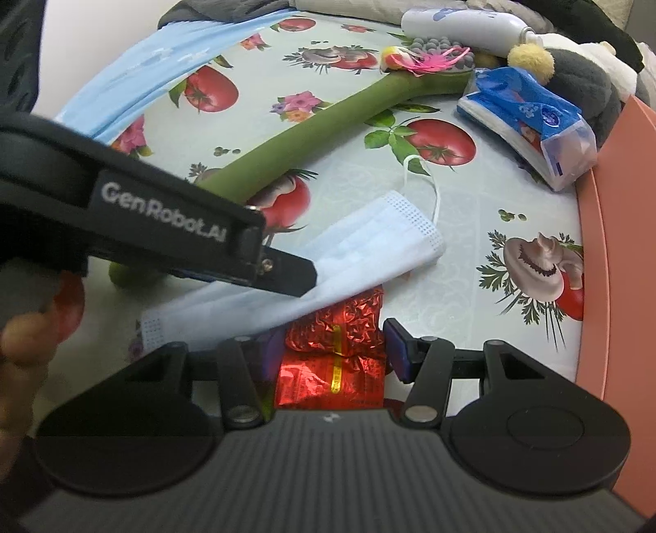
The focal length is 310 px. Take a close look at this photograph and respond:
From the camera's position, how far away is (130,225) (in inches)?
2.17

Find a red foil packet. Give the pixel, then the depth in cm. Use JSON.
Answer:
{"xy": [337, 349], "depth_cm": 13.4}

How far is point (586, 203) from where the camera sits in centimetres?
20.5

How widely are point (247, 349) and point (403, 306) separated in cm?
11.3

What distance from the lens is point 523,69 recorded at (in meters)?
0.22

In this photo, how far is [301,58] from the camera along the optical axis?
0.35 m

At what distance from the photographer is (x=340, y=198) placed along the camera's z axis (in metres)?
0.23

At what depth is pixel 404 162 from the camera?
0.25 metres

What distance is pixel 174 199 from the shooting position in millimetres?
64

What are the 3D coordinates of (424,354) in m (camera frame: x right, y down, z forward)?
(0.032, 0.035, 0.100)

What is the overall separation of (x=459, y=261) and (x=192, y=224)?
0.18 metres

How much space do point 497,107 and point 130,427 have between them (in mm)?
329

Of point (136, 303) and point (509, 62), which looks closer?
point (136, 303)

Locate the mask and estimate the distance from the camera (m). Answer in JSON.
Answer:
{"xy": [369, 245], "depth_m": 0.152}

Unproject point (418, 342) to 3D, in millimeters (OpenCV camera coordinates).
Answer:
(31, 32, 105)

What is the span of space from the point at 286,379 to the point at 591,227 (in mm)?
260

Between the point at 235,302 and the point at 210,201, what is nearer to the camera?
the point at 210,201

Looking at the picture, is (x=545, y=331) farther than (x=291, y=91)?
No

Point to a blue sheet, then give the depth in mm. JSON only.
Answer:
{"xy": [135, 82], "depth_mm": 355}

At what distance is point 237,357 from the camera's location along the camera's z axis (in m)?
0.08
